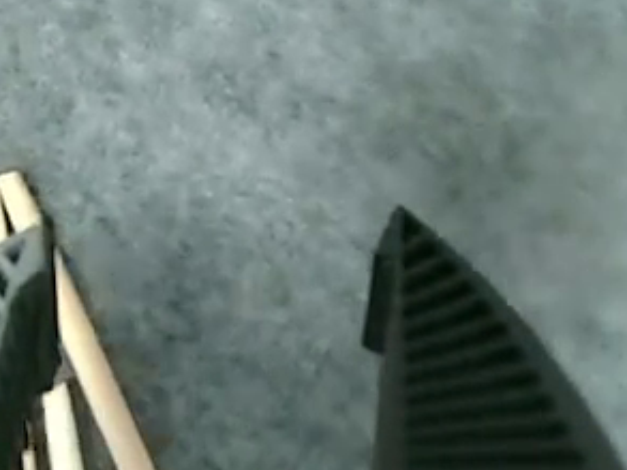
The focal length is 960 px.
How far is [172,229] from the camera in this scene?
17.2 cm

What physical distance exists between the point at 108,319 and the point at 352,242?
0.047 m

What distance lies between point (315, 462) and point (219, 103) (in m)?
0.066

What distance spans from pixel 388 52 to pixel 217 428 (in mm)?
77

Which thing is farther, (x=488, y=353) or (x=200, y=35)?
(x=200, y=35)

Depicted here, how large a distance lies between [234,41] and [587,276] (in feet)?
0.261

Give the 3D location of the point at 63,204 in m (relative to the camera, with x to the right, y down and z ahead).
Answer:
(-0.044, -0.005, 0.167)

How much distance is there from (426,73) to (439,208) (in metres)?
0.026

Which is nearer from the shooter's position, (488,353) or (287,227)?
(488,353)

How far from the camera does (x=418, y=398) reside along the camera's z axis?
0.101m

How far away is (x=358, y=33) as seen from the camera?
18.7cm

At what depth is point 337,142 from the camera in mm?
183

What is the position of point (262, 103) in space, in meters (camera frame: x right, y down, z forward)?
(-0.009, -0.024, 0.179)

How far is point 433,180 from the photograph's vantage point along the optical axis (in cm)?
18.7

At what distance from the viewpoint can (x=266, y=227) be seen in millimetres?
177

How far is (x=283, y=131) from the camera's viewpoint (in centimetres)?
18.0

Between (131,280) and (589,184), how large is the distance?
0.090 m

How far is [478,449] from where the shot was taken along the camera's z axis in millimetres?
94

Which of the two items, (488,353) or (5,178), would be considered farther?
(5,178)

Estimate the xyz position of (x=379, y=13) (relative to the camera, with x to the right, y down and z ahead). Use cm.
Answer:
(1.3, -4.3, 18.8)

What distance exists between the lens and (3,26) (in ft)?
0.548
